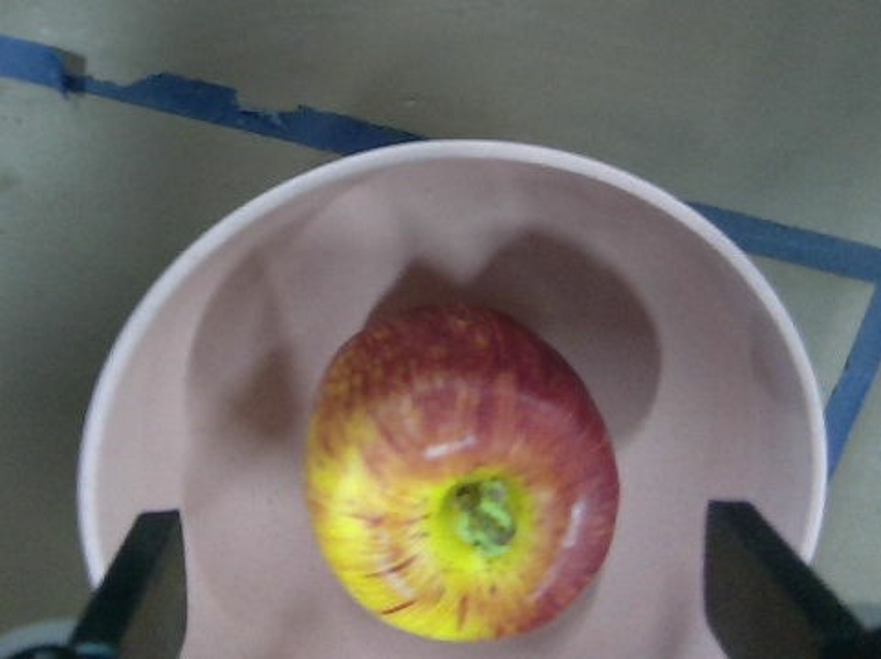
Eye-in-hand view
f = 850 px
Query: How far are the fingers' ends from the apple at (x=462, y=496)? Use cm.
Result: 1.5 centimeters
